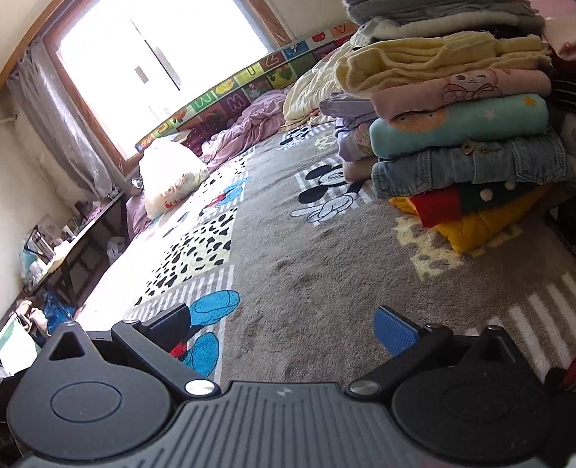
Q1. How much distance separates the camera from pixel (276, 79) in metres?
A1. 1.57m.

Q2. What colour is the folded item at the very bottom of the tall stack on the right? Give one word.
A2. Yellow

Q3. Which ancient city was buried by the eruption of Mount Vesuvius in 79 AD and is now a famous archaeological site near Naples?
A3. The city was Pompeii.

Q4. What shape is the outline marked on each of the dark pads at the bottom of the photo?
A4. A rounded oval

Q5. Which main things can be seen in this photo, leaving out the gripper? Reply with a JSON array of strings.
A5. ["bed", "patterned bed cover", "stack of folded clothes", "window", "curtain", "cluttered side table"]

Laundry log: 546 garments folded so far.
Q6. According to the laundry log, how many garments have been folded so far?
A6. 546 garments

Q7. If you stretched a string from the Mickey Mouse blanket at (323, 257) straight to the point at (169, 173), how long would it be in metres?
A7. 1.07m.

